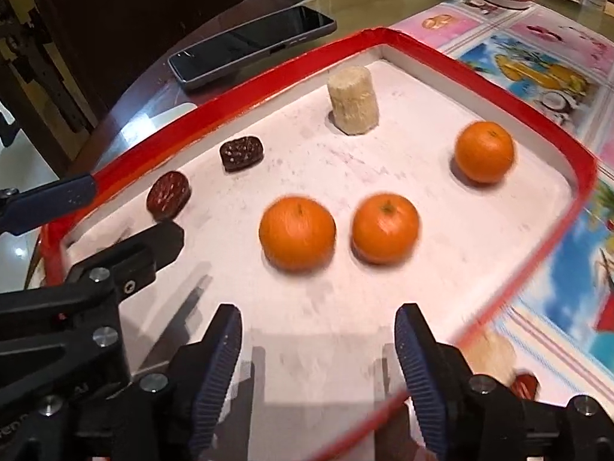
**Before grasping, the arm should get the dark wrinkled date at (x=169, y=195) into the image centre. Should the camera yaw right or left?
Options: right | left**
left

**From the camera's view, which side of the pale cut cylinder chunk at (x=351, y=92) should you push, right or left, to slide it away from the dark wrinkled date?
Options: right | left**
left

